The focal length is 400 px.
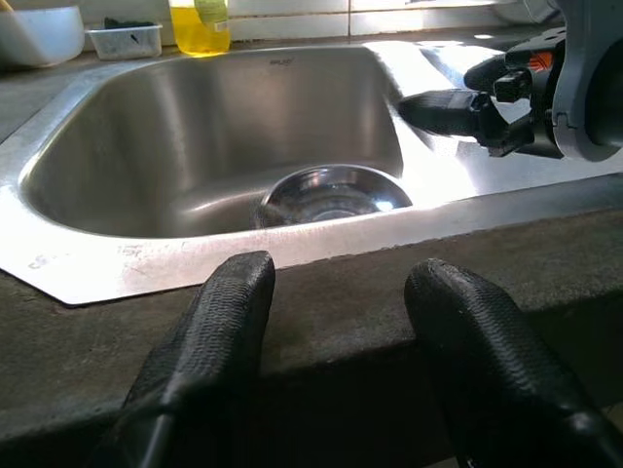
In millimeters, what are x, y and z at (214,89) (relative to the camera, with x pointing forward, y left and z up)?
(510, 129, 181)

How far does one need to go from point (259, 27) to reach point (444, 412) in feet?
1.93

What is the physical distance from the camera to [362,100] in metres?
0.57

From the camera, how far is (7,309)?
113mm

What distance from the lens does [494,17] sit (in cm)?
65.0

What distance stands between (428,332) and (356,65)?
0.53 metres

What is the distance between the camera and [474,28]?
63.5 centimetres

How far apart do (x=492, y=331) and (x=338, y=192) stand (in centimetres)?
40.8

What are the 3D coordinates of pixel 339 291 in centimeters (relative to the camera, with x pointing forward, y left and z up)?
(11.6, -0.7, -1.8)

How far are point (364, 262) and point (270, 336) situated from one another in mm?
42

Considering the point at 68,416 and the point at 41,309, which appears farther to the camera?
the point at 41,309

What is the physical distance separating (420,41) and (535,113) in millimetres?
428

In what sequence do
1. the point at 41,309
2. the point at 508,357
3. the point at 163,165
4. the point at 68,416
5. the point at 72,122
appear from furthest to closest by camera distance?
the point at 163,165 → the point at 72,122 → the point at 41,309 → the point at 68,416 → the point at 508,357

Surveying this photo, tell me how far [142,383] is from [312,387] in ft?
0.16

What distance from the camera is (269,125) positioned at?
56.0 cm

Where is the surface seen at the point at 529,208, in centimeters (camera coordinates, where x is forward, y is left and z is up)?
(15.7, -8.5, 0.9)

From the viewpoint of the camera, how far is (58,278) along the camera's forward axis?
4.91 inches

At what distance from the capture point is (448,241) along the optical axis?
13.9 centimetres

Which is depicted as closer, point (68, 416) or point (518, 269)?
point (68, 416)

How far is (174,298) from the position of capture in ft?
0.38

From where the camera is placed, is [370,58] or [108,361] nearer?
[108,361]

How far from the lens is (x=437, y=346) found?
0.09 m

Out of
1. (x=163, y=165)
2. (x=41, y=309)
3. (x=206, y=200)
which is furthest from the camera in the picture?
(x=206, y=200)
